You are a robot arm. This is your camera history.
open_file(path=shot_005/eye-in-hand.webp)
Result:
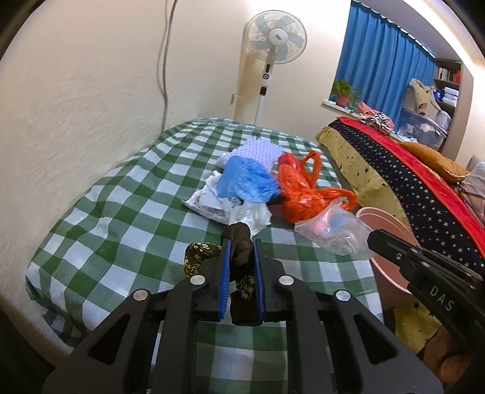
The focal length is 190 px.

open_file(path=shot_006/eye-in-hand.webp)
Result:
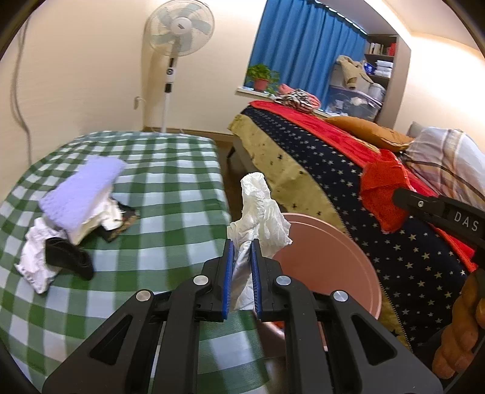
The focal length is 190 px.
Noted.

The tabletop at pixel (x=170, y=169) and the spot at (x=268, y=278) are 325 mm apart.
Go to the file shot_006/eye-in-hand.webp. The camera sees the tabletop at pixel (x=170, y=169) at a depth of 350 mm.
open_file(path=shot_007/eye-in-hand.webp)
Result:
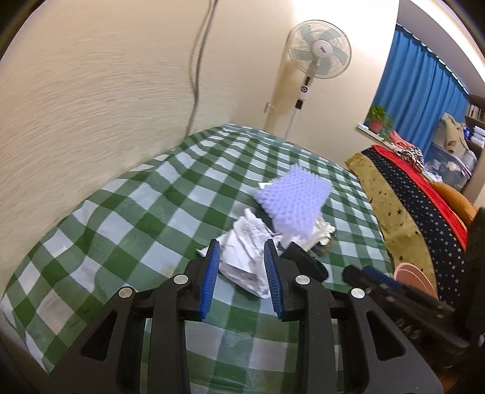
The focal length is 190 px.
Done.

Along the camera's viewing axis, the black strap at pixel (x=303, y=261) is 178 mm out.
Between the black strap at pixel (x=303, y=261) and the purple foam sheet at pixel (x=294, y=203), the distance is 87 mm.
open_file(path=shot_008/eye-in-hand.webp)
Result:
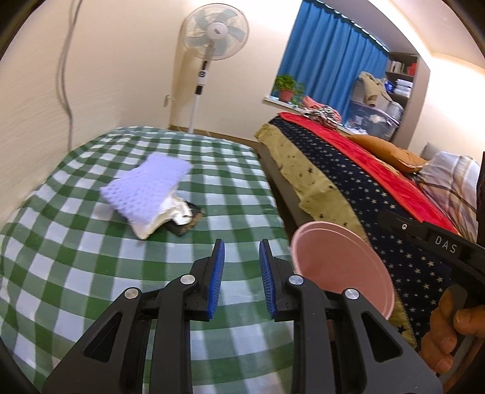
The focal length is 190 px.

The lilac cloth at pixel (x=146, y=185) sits 234 mm from the camera.
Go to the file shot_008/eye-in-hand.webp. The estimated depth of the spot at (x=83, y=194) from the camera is 221 mm.
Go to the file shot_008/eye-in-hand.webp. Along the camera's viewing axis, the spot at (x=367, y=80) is 1625 mm out.
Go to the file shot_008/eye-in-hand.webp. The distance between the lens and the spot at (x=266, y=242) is 118 mm.
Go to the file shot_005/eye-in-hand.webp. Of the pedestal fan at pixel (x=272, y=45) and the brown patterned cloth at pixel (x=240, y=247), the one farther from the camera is the pedestal fan.
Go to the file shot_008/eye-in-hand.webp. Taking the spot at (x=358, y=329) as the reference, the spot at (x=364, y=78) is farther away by 1595 mm.
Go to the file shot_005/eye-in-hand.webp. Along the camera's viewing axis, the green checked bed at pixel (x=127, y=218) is 206 mm out.
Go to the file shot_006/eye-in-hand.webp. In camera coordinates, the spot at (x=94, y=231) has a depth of 190 mm.
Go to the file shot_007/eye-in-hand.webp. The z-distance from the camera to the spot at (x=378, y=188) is 703 mm.
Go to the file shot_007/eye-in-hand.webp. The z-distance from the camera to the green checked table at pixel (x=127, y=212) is 176 mm.
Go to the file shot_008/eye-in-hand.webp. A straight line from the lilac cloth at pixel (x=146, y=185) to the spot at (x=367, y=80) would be 2685 mm long.
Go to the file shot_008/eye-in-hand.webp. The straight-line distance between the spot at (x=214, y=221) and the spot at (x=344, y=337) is 245 mm.
